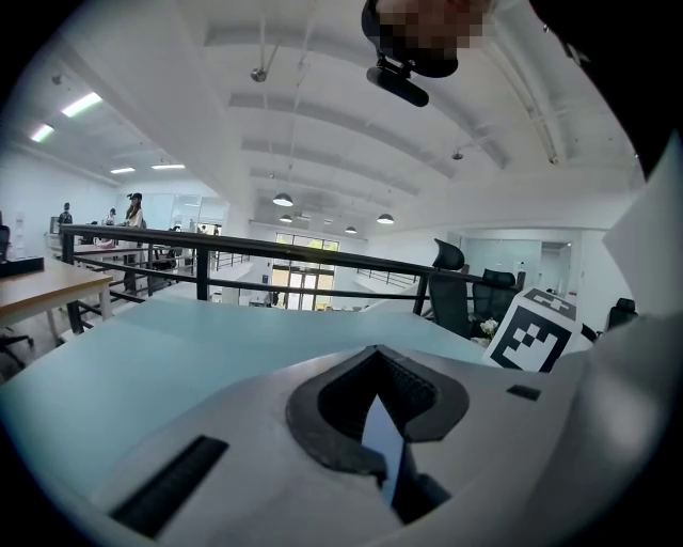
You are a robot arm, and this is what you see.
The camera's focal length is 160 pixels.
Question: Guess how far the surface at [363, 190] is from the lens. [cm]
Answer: 590.4 centimetres.

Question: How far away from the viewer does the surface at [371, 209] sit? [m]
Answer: Estimated at 6.938 metres.

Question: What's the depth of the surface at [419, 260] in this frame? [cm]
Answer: Around 530.1 centimetres.

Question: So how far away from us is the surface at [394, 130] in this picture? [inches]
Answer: I'd estimate 112.7 inches.

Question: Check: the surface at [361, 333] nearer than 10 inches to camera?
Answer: no

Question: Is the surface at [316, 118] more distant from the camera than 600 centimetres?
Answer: no

